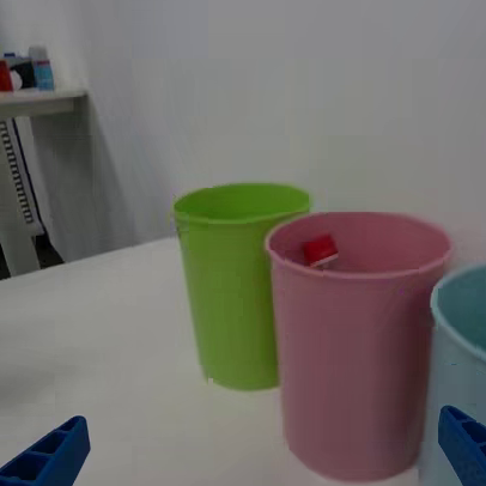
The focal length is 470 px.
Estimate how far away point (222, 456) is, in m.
0.489
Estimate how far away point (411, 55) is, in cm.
48.6
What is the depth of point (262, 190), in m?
0.610
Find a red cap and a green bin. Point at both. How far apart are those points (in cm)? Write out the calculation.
Red cap: pixel (321, 251), depth ≈ 48.1 cm
Green bin: pixel (235, 284), depth ≈ 52.1 cm
Offset across the image ≈ 9.5 cm
Depth offset = 52.1 − 48.1 = 4.0 cm
Distance = √(offset across the image² + depth offset²) = √(9.5² + 4.0²) = 10.3 cm
